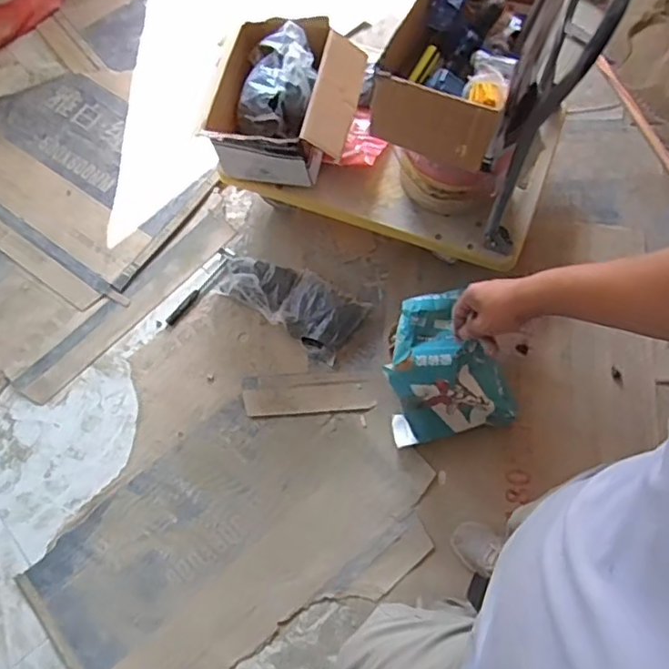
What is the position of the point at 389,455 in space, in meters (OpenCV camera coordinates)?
(0.135, 0.297, 1.477)

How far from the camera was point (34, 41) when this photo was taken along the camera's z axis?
2.00 meters

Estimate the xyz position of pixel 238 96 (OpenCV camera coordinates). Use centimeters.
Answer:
(-24.2, -59.8, 150.4)

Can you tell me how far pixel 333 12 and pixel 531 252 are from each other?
1.30 meters

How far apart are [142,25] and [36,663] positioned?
6.050ft

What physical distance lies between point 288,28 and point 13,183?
0.97m

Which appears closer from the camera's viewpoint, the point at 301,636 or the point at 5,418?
the point at 301,636

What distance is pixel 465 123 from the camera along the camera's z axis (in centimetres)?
106.0

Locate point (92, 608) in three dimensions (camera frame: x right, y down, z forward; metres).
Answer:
(-0.561, 0.635, 1.405)

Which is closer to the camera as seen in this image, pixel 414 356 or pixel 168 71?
pixel 414 356

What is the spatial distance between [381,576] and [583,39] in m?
1.68

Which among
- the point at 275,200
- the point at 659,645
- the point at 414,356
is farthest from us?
the point at 275,200

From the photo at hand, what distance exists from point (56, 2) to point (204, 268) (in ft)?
3.79

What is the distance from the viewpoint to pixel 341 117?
141.4 centimetres

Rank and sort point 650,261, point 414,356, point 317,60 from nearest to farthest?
point 650,261
point 414,356
point 317,60

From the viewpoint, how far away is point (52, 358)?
1.62m

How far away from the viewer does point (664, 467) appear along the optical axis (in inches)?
11.67

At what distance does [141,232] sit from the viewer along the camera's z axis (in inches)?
68.12

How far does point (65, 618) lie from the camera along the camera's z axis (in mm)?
1404

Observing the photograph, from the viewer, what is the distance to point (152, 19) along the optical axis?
78.02 inches

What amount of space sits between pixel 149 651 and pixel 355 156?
127.5 cm

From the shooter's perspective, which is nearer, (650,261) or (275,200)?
(650,261)

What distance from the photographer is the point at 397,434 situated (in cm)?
148.2
